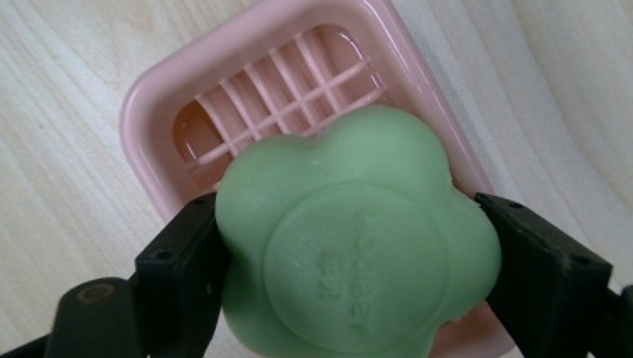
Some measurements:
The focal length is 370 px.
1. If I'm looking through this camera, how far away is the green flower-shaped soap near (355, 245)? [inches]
2.7 inches
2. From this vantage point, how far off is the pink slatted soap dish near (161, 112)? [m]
0.101 meters
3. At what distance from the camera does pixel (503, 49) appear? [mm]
128 millimeters
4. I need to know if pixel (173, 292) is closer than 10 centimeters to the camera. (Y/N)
Y
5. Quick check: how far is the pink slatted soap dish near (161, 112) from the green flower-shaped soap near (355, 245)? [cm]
6.7 centimeters
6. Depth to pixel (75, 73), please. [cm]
13.2 centimeters
